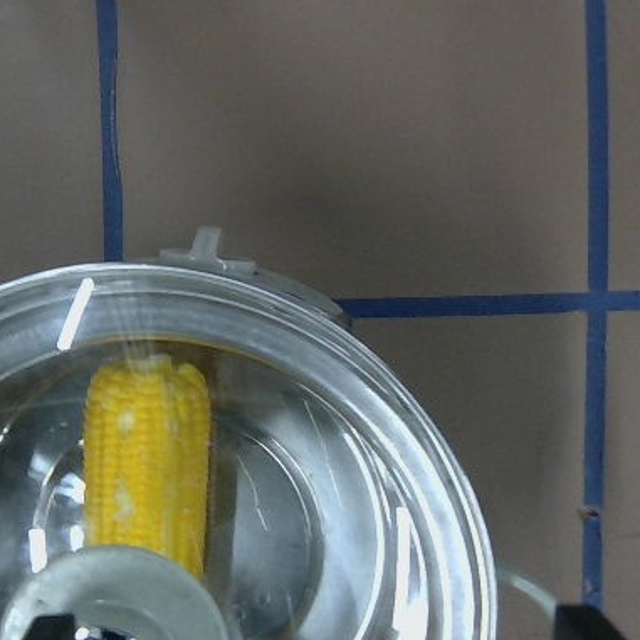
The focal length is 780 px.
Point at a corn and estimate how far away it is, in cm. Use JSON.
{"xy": [145, 407], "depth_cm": 30.5}
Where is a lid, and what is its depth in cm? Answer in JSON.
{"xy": [333, 538], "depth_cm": 36.5}
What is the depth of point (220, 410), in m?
0.36
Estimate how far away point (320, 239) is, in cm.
39.2
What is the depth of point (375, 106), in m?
0.39
